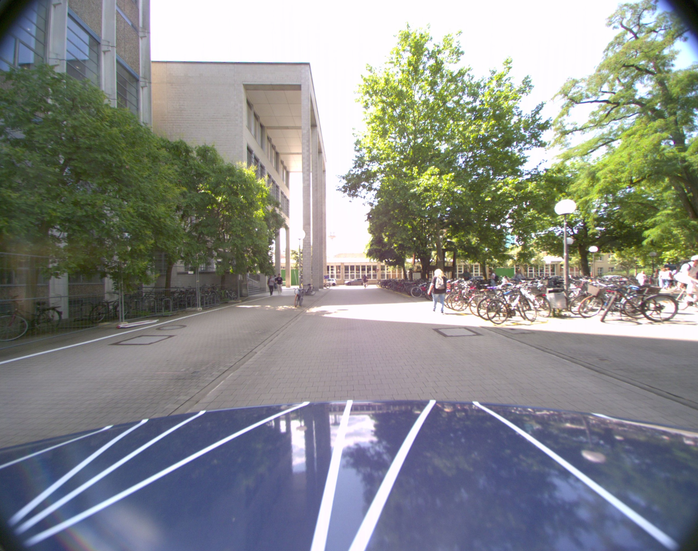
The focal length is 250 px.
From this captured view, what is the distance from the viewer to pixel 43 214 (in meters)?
5.37

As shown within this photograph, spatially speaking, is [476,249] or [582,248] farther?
[582,248]

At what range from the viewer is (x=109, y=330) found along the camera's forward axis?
7292 mm

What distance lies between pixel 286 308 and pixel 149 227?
6.69m

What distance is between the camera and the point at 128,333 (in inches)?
284

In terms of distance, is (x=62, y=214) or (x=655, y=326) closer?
(x=62, y=214)

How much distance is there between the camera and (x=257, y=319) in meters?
9.53

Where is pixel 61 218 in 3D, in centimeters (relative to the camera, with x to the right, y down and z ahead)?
(-647, -133, 549)

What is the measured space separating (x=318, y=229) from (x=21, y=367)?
22.2 metres

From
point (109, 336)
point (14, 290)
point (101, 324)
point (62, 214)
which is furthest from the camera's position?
point (14, 290)

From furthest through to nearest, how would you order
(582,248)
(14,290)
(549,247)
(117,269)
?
1. (549,247)
2. (582,248)
3. (14,290)
4. (117,269)

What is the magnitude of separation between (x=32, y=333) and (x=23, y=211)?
157 inches

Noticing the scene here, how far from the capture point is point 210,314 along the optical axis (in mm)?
10763

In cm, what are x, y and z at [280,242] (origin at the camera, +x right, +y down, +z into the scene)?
(-882, -452, 3076)

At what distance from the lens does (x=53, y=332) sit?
7.37 meters

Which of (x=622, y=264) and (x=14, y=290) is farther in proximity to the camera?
(x=622, y=264)

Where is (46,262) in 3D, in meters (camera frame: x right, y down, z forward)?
(-6.80, -0.35, 5.49)

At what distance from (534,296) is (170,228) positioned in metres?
12.1

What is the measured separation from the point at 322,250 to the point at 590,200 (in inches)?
971

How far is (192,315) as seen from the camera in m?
10.4

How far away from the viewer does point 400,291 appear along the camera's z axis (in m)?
20.7

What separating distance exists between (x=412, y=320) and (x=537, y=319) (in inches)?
151

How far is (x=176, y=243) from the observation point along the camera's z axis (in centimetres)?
848
